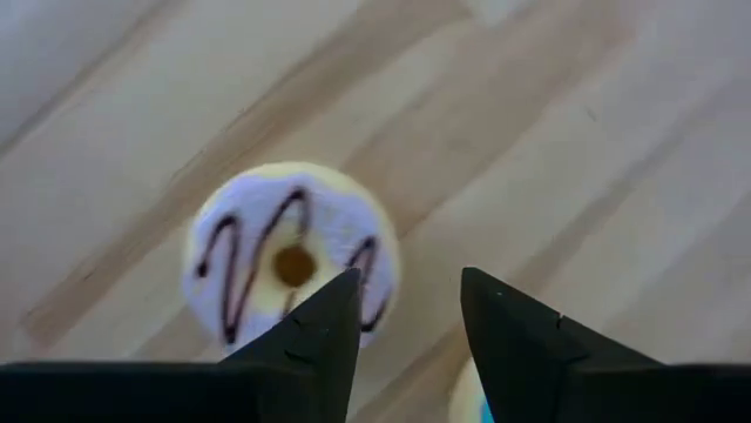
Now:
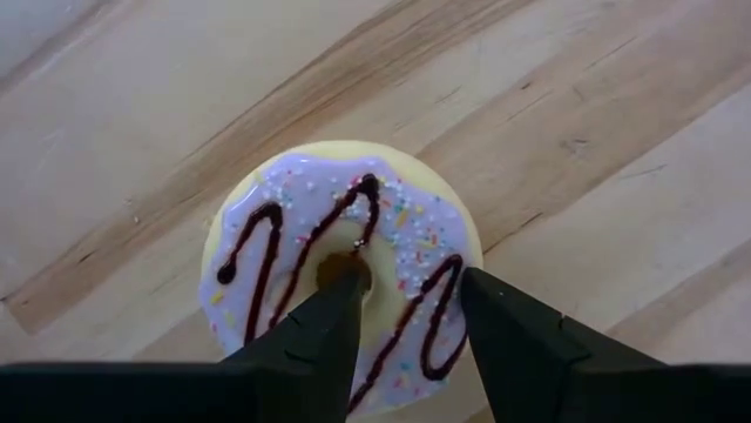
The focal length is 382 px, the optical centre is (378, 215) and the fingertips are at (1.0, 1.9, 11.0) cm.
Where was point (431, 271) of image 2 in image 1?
[353, 251]
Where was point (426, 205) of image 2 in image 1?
[345, 203]
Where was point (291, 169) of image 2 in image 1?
[242, 188]
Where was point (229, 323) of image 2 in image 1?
[208, 308]
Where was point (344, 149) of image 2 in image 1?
[279, 169]
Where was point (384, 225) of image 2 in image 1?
[316, 221]
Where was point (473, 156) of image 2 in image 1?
[385, 160]
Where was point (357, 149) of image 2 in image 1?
[288, 168]
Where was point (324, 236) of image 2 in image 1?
[273, 235]
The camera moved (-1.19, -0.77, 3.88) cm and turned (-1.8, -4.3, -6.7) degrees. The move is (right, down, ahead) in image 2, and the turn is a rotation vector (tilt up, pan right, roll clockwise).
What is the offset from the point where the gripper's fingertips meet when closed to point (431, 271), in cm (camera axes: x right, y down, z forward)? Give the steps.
In image 1: (353, 251)
Lens distortion: small
Without the rotation = (353, 251) rotated by (1.8, 4.3, 6.7) degrees = (378, 237)
Disparity in x = 378 - 431 = -53 px
Pixels from centre = 378 - 378 = 0 px
Depth = (focal length * move right - pixels from centre * move ahead) / disparity = (382 * (-1.19) - 0 * 3.88) / (-53) = (-454.58 - 0) / (-53) = -454.58 / (-53) = 8.6 cm
Right of the camera = (x - centre x) * depth / focal length = (431 - 378) * 8.6 / 382 = 1.2 cm
Down from the camera = (y - centre y) * depth / focal length = (271 - 215) * 8.6 / 382 = 1.3 cm
Offset = (right, down, depth) - fingertips = (1.2, 1.3, 8.6) - (1.0, 1.9, 11.0) = (0.2, -0.6, -2.4) cm
Would closing now pinch that exact spot? maybe
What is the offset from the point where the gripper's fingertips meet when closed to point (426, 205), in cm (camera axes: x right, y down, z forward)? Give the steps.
In image 1: (345, 203)
Lens distortion: small
Without the rotation = (345, 203) rotated by (1.8, 4.3, 6.7) degrees = (376, 189)
Disparity in x = 376 - 426 = -50 px
Pixels from centre = 376 - 378 = -2 px
Depth = (focal length * move right - pixels from centre * move ahead) / disparity = (382 * (-1.19) - (-2) * 3.88) / (-50) = (-454.58 - (-7.76)) / (-50) = -446.82 / (-50) = 8.9 cm
Right of the camera = (x - centre x) * depth / focal length = (426 - 378) * 8.9 / 382 = 1.1 cm
Down from the camera = (y - centre y) * depth / focal length = (205 - 215) * 8.9 / 382 = -0.2 cm
Offset = (right, down, depth) - fingertips = (1.1, -0.2, 8.9) - (1.0, 1.9, 11.0) = (0.1, -2.1, -2.1) cm
Would closing now pinch that exact spot? no
